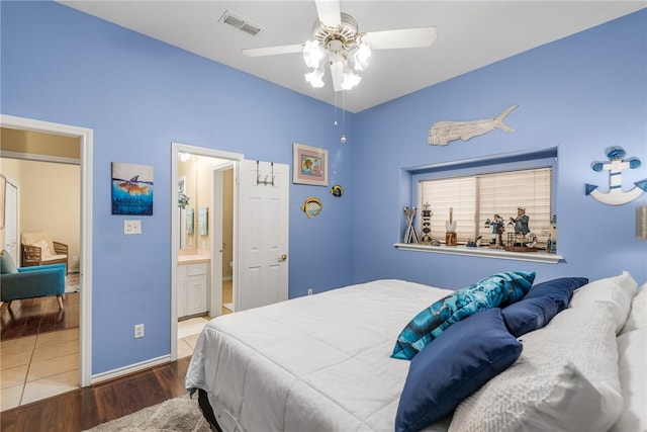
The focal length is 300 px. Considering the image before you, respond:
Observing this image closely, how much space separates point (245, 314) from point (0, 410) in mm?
1847

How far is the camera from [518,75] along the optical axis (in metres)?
2.90

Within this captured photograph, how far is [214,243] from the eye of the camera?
402cm

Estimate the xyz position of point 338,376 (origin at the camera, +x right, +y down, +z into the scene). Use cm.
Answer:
(6, 65, 119)

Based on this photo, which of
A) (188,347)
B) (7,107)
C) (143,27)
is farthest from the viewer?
(188,347)

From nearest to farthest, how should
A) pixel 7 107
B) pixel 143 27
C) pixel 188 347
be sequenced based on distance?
pixel 7 107, pixel 143 27, pixel 188 347

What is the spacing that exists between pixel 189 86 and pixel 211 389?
2.66 m

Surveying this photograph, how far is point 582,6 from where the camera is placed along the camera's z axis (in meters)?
2.25

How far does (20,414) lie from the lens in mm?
2002

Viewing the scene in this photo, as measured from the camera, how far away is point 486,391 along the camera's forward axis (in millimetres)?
783

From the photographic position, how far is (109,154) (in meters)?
2.48

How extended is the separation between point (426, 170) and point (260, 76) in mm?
2363

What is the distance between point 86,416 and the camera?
78.8 inches

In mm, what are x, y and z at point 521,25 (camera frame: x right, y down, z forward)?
(1661, -1598, 2480)

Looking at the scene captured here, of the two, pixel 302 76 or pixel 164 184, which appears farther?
pixel 302 76

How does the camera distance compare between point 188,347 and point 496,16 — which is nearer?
point 496,16

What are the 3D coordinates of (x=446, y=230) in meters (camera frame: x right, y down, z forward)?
(1.55, 0.18, 3.73)

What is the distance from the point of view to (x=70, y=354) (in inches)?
113

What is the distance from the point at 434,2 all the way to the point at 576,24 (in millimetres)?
1295

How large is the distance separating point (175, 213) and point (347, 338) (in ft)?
6.90

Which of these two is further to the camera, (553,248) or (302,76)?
(302,76)

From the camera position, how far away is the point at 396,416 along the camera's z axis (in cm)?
91

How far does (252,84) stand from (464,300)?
3135 millimetres
